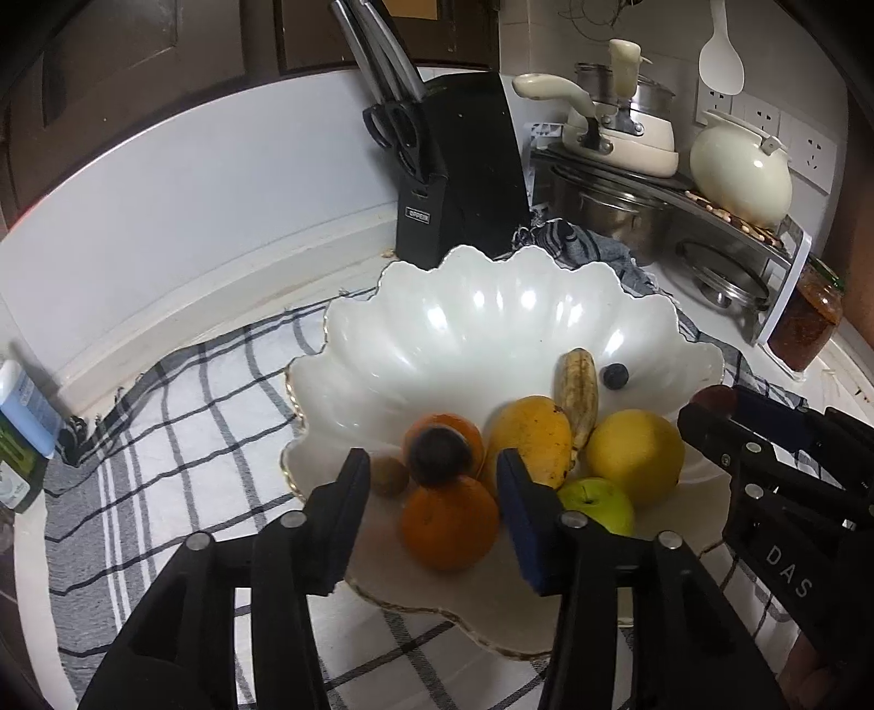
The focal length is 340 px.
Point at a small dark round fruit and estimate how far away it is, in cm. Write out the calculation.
Position in the image: (389, 477)
Opposite edges: (390, 456), (390, 497)
Apparent span = 497 − 456 = 41 px
True span ≈ 2.3 cm
Distance from the camera = focal length × true span / apparent span = 340 × 2.3 / 41 = 19.1 cm
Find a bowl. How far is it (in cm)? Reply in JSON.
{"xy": [468, 336], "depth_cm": 27.6}
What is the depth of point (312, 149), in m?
0.296
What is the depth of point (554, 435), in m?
0.172
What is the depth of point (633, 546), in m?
0.067
